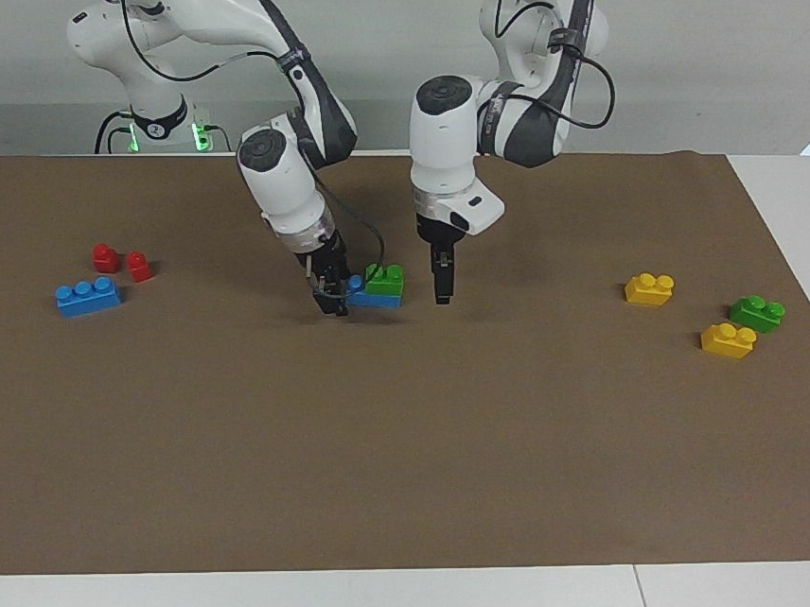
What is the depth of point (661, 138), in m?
2.119
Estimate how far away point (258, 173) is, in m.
0.767
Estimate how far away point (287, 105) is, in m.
0.855
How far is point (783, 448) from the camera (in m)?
0.890
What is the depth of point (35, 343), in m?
0.972
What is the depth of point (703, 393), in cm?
94.0
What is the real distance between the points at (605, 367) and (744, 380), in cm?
22.9
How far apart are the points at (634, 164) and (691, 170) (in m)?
0.115
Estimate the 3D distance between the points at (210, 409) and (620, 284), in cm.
75.0
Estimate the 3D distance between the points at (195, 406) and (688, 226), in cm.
99.0
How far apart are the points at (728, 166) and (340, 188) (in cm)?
83.0
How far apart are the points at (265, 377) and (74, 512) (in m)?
0.327
